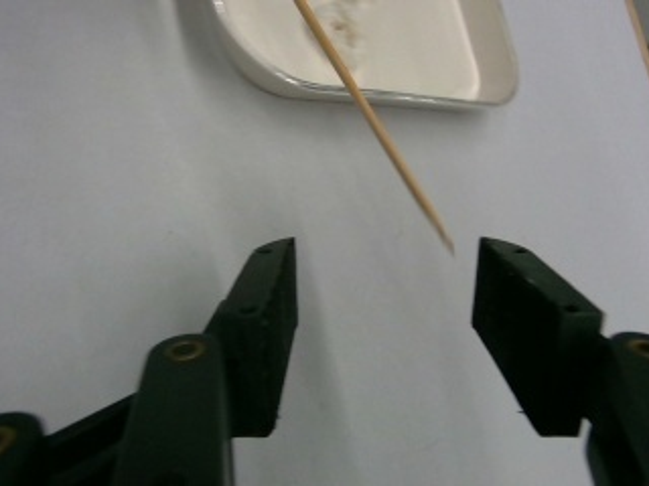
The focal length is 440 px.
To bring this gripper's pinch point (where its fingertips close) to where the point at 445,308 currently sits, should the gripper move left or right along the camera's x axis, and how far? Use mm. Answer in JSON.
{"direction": "right", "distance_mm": 33}

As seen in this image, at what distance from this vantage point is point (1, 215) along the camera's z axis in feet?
0.347

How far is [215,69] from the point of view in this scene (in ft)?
0.474

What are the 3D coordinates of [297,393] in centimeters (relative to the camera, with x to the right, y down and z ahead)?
(-0.8, 4.5, 13.2)

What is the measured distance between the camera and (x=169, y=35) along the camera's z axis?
0.455 ft

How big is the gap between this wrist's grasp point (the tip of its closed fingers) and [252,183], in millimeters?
54

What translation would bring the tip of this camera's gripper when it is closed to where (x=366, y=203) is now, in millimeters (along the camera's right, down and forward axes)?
(1, -21, 52)

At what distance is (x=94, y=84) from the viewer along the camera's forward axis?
12.4 centimetres

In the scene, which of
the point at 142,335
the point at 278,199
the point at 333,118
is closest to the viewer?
the point at 142,335

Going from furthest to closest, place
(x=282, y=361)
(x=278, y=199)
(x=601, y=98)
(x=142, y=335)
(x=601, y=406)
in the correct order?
(x=601, y=98)
(x=278, y=199)
(x=142, y=335)
(x=282, y=361)
(x=601, y=406)

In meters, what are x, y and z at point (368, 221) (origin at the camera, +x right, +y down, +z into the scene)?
(0.016, -0.008, 0.162)

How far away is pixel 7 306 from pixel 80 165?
38 mm

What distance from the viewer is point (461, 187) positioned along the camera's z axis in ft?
0.638

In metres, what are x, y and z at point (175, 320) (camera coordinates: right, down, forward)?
(-0.039, 0.021, 0.120)

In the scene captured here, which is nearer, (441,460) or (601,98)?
(441,460)

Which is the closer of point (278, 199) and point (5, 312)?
point (5, 312)

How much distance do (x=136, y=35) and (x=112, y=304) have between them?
0.262 feet

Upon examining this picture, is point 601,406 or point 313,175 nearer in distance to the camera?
point 601,406

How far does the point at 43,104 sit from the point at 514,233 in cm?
18.9

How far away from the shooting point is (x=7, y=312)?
0.334ft

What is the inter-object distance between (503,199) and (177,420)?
0.631 feet

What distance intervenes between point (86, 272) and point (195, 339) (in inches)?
2.26

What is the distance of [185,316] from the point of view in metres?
0.121

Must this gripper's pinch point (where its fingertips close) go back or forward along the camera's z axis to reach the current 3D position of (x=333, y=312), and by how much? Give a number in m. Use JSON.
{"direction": "forward", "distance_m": 0.034}

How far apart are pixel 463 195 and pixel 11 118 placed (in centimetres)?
16.2

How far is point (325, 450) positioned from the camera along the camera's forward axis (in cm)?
13.3

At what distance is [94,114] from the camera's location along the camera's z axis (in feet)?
0.399
